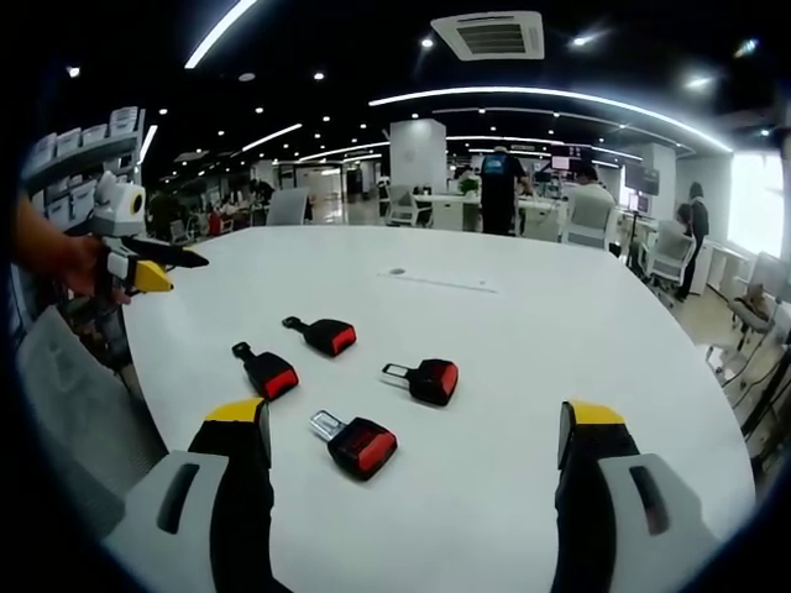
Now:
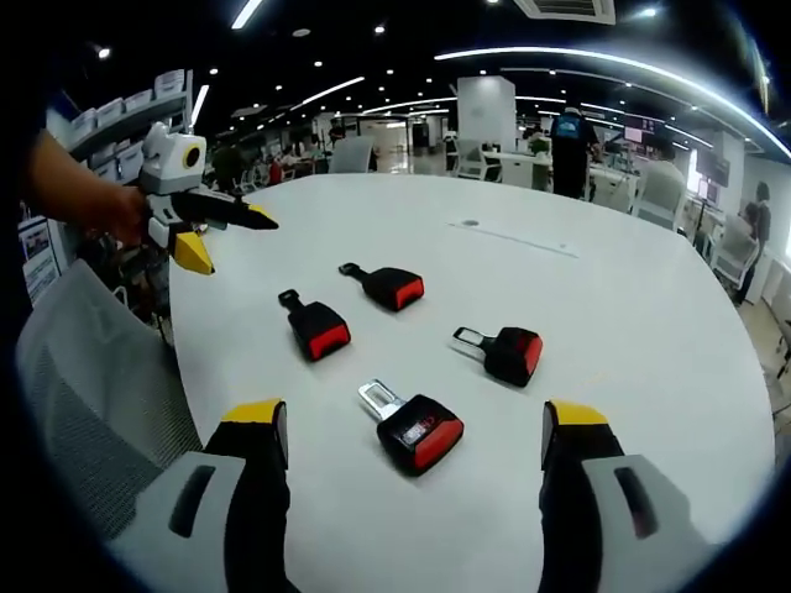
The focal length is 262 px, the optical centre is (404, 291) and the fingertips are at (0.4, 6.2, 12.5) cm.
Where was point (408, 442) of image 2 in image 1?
[353, 452]
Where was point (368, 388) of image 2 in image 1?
[317, 418]
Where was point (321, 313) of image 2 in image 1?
[272, 361]
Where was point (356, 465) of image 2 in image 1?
[314, 477]
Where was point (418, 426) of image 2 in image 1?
[359, 440]
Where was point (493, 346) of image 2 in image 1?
[416, 376]
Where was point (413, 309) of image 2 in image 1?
[348, 353]
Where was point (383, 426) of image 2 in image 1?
[332, 443]
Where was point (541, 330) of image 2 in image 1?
[460, 359]
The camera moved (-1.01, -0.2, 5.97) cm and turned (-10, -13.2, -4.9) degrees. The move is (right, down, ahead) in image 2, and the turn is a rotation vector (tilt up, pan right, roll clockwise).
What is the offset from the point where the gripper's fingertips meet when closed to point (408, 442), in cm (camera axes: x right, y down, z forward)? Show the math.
Same point in image 1: (353, 452)
Lens distortion: too large to triangulate
Estimated depth ~ 15.1 cm
Right of the camera ~ 0.3 cm
Down from the camera ~ 9.9 cm
From the fingertips = (right, down, depth) - fingertips = (0.3, 9.9, 15.1) - (0.4, 6.2, 12.5) = (-0.1, 3.7, 2.6) cm
Would the fingertips close on that exact spot? no
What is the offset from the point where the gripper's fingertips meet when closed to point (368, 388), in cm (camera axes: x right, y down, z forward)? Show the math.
Same point in image 1: (317, 418)
Lens distortion: too large to triangulate
Estimated depth ~ 21.6 cm
Right of the camera ~ -3.1 cm
Down from the camera ~ 8.5 cm
From the fingertips = (right, down, depth) - fingertips = (-3.1, 8.5, 21.6) - (0.4, 6.2, 12.5) = (-3.5, 2.3, 9.1) cm
Would the fingertips close on that exact spot? no
